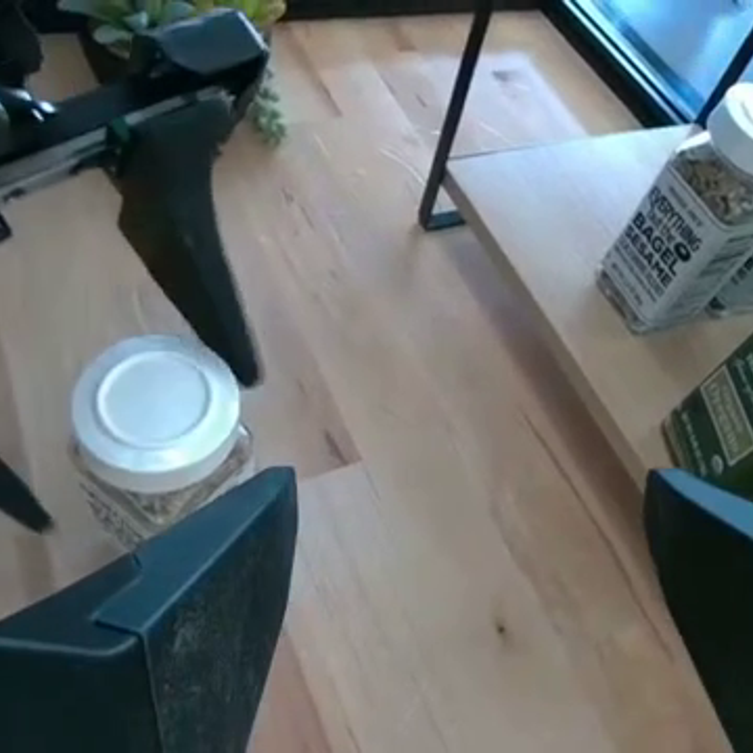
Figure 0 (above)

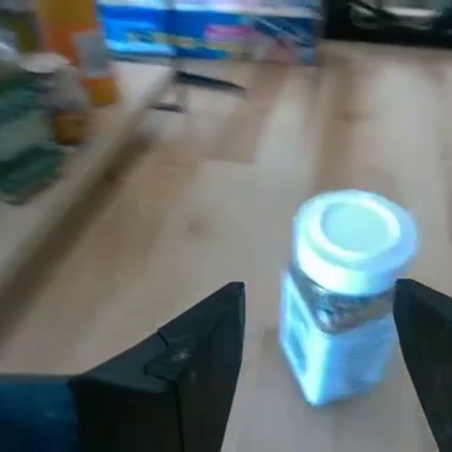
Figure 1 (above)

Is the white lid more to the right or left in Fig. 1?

right

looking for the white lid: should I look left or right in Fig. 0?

left

